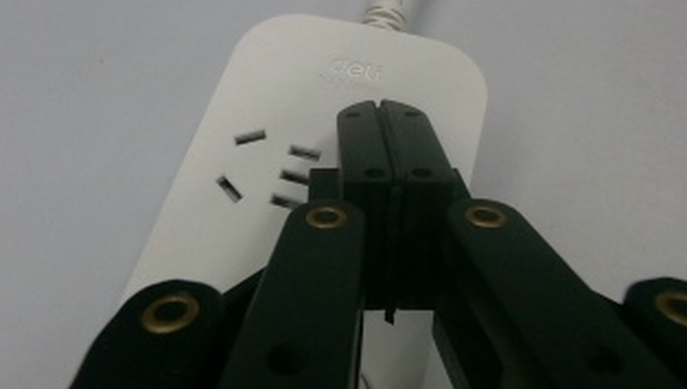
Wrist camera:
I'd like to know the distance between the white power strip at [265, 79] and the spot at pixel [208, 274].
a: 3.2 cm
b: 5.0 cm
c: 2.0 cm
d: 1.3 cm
b: 5.0 cm
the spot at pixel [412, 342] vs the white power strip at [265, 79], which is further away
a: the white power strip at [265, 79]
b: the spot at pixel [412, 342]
a: the white power strip at [265, 79]
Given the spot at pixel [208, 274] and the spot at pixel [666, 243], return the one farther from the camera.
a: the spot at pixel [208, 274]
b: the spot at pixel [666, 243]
b: the spot at pixel [666, 243]
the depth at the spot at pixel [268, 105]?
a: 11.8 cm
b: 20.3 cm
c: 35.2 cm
a: 11.8 cm
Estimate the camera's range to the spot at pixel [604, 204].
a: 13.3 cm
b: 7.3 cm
a: 13.3 cm
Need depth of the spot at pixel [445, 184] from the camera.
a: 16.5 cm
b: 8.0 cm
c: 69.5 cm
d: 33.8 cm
b: 8.0 cm
